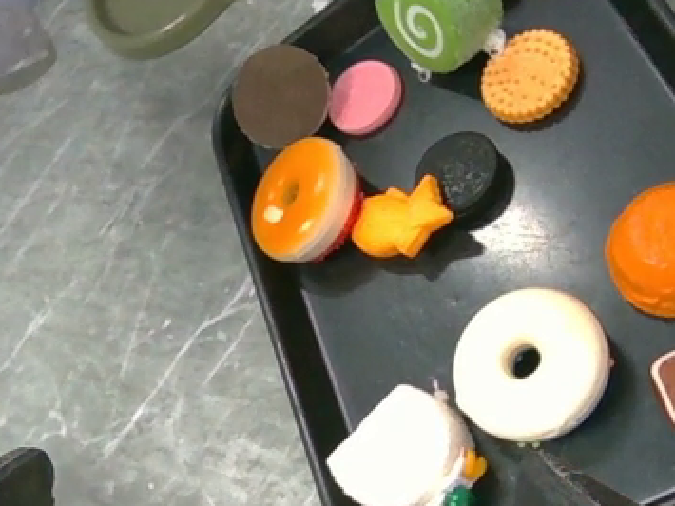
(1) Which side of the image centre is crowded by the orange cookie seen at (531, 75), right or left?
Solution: right
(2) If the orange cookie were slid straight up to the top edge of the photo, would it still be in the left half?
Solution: no
